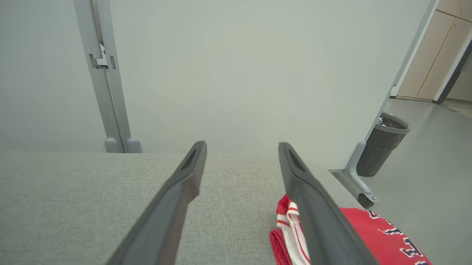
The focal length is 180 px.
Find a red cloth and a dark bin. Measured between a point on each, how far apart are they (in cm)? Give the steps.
Red cloth: pixel (277, 242), depth ≈ 21.6 cm
Dark bin: pixel (387, 134), depth ≈ 81.8 cm
Offset in the image plane ≈ 66.1 cm
Depth offset = 81.8 − 21.6 = 60.2 cm
Distance = √(offset in the image plane² + depth offset²) = √(66.1² + 60.2²) = 89.4 cm
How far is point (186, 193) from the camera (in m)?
0.081
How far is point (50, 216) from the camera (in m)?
0.204
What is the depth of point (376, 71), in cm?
66.0
